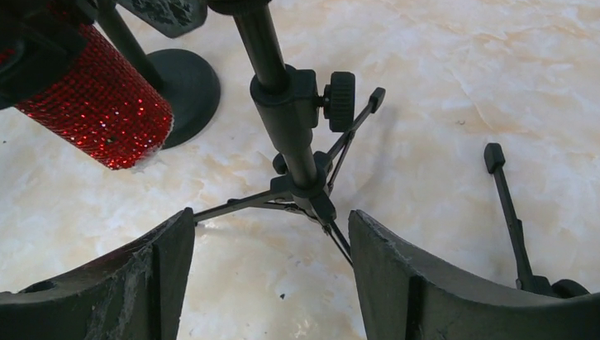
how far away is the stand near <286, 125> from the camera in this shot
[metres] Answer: About 0.134 meters from the camera.
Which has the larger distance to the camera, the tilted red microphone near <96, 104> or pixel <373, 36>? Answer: That's pixel <373, 36>.
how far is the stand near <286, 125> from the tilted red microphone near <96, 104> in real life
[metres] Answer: About 0.067 meters.
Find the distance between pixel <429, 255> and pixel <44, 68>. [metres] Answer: About 0.120 meters.
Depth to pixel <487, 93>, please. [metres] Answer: Looks like 0.308 meters.
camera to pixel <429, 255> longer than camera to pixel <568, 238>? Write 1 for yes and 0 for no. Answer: 0
